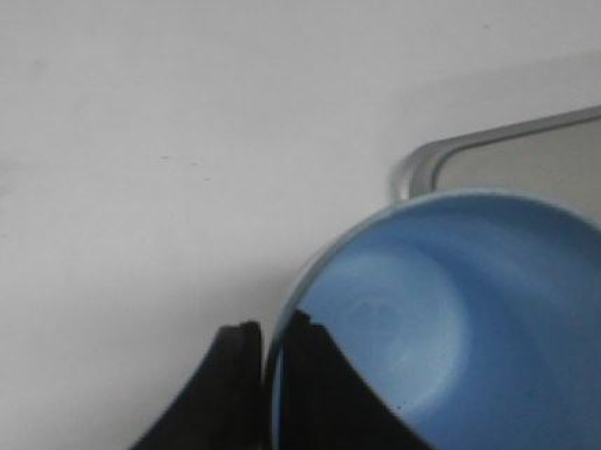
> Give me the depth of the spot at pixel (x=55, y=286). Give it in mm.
290 millimeters.
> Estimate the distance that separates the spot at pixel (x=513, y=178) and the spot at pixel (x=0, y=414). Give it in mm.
234 millimeters.
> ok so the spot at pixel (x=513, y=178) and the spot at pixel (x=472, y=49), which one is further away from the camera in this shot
The spot at pixel (x=472, y=49).
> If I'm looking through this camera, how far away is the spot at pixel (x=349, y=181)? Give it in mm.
324 millimeters.
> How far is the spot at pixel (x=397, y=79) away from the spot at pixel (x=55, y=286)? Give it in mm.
187 millimeters.
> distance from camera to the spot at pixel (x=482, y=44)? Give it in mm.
351 millimeters.
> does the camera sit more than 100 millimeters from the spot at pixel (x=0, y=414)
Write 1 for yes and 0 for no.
1
